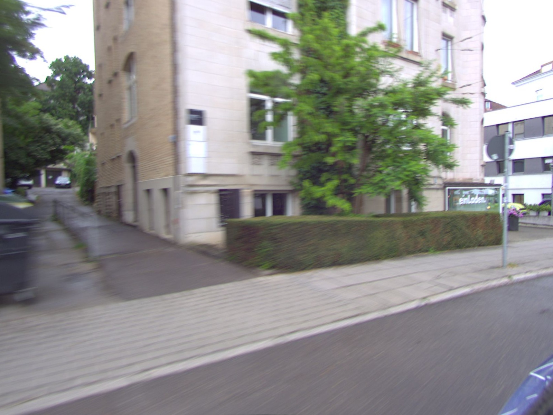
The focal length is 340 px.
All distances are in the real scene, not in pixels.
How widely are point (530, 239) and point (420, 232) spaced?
7.11m

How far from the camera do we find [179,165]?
991cm

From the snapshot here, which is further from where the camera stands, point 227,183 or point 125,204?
point 125,204

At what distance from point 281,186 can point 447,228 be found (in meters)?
5.05

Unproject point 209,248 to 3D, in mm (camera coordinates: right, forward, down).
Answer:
(-1730, 8856, 1017)

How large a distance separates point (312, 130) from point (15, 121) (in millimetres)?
26468

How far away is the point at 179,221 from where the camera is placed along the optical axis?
32.3 feet

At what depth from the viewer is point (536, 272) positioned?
730 cm

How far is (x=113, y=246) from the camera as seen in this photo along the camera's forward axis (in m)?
9.70

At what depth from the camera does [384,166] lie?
9.17 metres

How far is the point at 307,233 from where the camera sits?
6.98 metres

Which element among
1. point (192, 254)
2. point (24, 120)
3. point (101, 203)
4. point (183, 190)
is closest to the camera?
point (192, 254)

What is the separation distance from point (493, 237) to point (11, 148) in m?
30.9

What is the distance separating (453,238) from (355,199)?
10.0 ft

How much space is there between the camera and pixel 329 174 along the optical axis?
473 inches

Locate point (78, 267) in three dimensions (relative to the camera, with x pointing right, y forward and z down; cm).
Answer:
(-432, 736, 127)

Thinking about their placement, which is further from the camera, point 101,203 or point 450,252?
point 101,203

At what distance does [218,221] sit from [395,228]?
446 centimetres

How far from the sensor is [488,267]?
24.9 feet

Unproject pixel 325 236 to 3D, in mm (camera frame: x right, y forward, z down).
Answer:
(1018, 7223, 577)

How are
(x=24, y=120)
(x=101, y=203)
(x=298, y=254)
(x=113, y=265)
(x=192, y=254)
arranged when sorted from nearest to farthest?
(x=298, y=254), (x=113, y=265), (x=192, y=254), (x=101, y=203), (x=24, y=120)

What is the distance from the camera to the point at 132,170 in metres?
15.4
